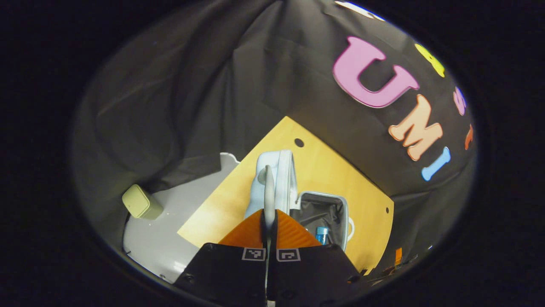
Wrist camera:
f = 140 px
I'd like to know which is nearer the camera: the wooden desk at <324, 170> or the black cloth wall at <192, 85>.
the black cloth wall
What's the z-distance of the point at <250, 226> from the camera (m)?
approximately 0.101 meters
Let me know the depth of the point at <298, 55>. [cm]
approximately 41.1 centimeters
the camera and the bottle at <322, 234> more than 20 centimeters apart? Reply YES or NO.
YES
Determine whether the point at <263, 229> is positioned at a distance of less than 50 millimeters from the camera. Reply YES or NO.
NO
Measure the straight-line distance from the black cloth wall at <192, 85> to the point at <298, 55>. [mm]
approximately 461 millimeters
